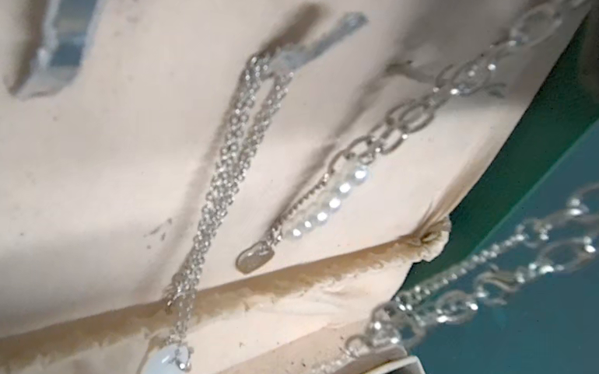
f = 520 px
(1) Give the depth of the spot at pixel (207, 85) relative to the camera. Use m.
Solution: Around 0.094 metres.
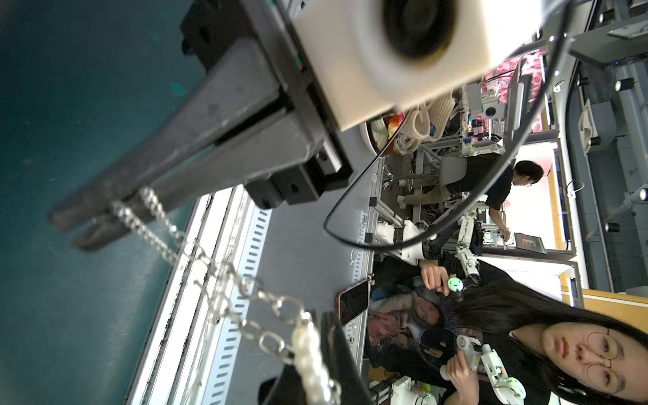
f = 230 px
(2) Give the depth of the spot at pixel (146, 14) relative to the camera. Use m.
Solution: Around 0.271 metres.
